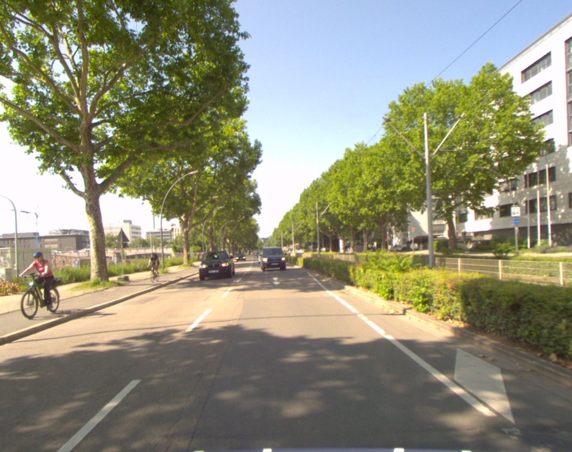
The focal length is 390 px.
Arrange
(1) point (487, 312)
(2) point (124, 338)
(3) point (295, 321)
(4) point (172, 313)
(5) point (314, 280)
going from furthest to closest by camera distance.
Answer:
(5) point (314, 280) > (4) point (172, 313) > (3) point (295, 321) > (2) point (124, 338) > (1) point (487, 312)

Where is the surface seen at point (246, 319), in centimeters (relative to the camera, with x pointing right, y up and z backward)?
(-102, -229, -936)

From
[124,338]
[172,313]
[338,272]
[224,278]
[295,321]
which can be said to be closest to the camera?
[124,338]

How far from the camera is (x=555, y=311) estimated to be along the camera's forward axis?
4.98m

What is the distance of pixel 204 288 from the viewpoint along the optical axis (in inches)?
705

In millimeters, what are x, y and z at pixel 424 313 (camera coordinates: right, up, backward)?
(2978, -1923, -8516)

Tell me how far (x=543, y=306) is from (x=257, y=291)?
11486mm

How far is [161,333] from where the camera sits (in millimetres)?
8263

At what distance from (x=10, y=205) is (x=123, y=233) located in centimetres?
543

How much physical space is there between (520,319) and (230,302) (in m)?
8.86

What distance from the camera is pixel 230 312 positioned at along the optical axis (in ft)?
35.0

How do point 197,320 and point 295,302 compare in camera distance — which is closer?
point 197,320

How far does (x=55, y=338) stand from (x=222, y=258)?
59.1 feet

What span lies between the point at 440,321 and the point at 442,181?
33927 millimetres

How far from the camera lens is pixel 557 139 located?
152 feet

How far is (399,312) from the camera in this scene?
31.3 ft

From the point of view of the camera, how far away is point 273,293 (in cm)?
1485

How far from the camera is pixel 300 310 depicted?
34.1ft

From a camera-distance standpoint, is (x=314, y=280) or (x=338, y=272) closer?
(x=338, y=272)

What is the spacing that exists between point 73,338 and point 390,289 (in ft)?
26.6

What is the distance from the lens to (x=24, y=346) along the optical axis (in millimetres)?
7626

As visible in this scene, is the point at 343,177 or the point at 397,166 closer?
the point at 397,166

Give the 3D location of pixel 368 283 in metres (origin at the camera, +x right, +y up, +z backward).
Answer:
(2.76, -2.00, -13.40)
